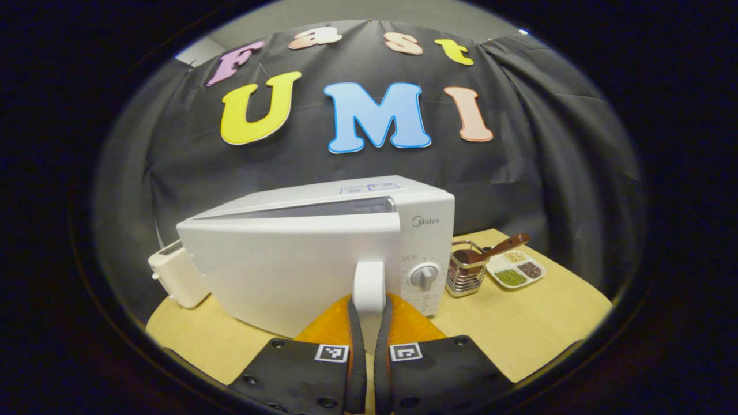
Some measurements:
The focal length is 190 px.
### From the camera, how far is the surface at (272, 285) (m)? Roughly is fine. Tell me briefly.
I'd say 0.14 meters.

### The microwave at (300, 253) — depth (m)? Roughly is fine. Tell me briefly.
Roughly 0.13 meters.

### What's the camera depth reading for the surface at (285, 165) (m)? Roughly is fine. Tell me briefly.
Depth: 0.56 meters.

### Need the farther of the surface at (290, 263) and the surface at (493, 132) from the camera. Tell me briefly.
The surface at (493, 132), it's more distant.

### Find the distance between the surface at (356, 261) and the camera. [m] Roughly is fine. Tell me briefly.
Close to 0.13 meters.

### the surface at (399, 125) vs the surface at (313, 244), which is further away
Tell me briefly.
I think the surface at (399, 125).

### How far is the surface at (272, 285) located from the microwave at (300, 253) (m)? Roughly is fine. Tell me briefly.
~0.06 meters

